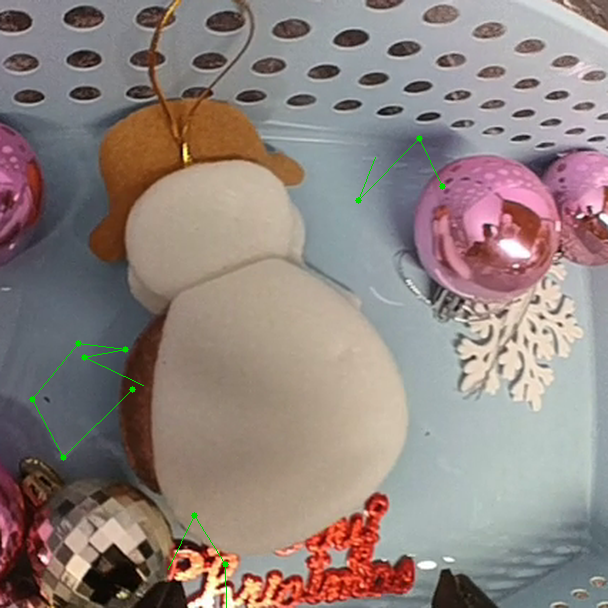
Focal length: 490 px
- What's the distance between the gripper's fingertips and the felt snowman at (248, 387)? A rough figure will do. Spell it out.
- Six centimetres.
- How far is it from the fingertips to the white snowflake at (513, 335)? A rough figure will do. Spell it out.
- Thirteen centimetres.
